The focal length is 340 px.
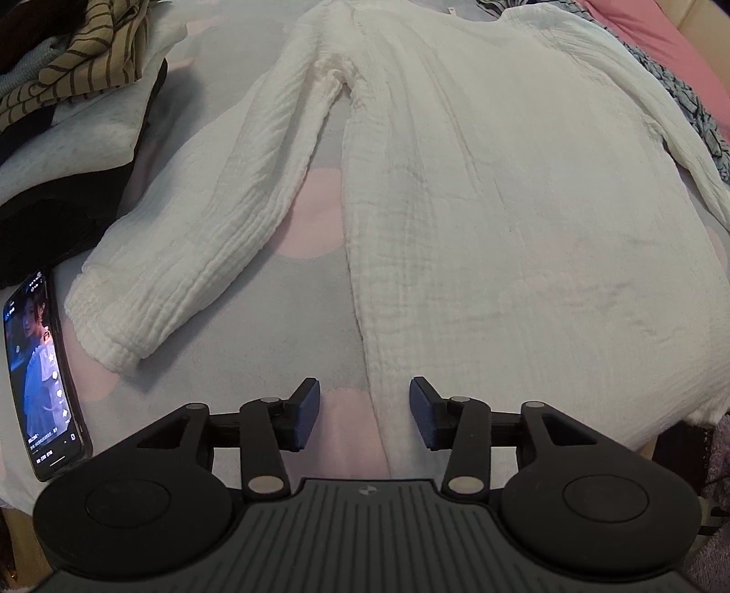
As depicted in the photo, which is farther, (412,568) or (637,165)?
(637,165)

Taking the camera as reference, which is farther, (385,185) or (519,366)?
(385,185)

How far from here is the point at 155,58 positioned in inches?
6.35

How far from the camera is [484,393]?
18.5 cm

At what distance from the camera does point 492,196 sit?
0.763 feet

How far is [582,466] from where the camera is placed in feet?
0.188

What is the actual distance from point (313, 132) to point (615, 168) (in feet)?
0.989

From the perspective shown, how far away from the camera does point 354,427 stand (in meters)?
0.178

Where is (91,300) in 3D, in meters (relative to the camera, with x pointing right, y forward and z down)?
(-0.174, 0.165, -0.003)

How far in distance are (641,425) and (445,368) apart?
17.2 centimetres

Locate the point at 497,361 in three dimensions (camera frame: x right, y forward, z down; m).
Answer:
(0.079, 0.192, 0.034)

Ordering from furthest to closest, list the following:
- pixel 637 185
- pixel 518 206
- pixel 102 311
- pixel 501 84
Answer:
pixel 501 84, pixel 637 185, pixel 518 206, pixel 102 311

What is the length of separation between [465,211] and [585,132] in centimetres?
21.8

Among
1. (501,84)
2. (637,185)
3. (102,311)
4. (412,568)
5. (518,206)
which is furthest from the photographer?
(501,84)

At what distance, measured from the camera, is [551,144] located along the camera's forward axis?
26.3cm

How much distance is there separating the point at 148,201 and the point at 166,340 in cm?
11.4

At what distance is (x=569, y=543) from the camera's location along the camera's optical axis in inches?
1.55

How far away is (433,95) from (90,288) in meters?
0.323

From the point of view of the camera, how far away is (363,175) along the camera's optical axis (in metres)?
0.232

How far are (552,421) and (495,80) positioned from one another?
0.364 metres

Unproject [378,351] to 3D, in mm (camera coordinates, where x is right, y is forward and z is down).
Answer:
(7, 192, 26)

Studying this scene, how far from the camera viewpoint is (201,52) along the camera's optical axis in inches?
11.27
